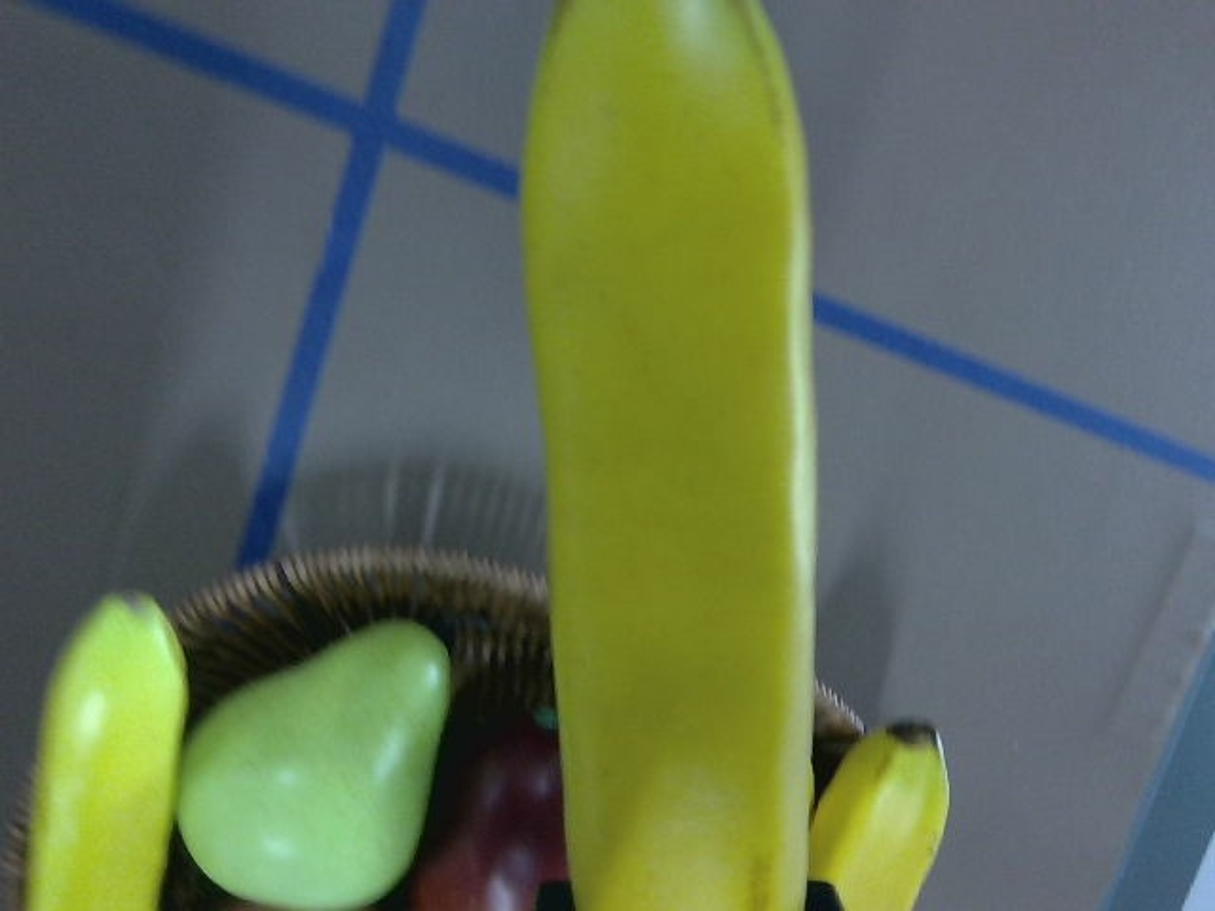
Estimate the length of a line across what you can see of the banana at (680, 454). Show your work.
Actual size ≈ 3.7 cm
Endpoints: (548, 458), (813, 452)
Apparent size = √((813 - 548)² + (458 - 452)²) = 265 px
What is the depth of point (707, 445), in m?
0.116
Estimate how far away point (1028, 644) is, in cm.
38.0
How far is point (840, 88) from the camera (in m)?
0.318
